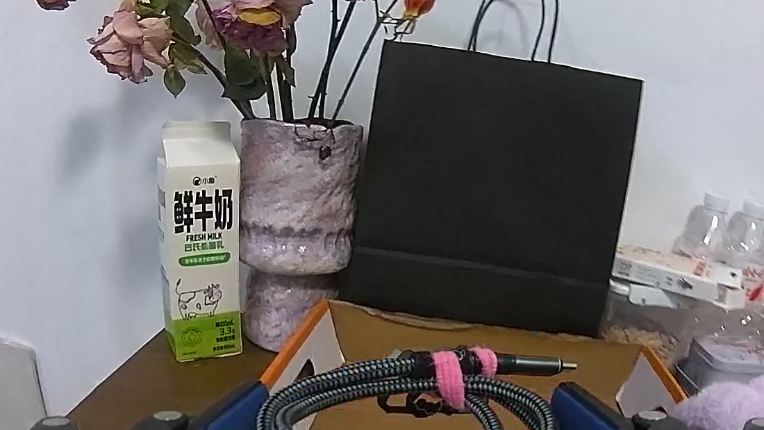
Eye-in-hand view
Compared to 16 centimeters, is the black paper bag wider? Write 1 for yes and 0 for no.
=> 1
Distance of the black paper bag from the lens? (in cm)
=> 47.6
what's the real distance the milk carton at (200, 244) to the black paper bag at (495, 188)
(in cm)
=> 28.3
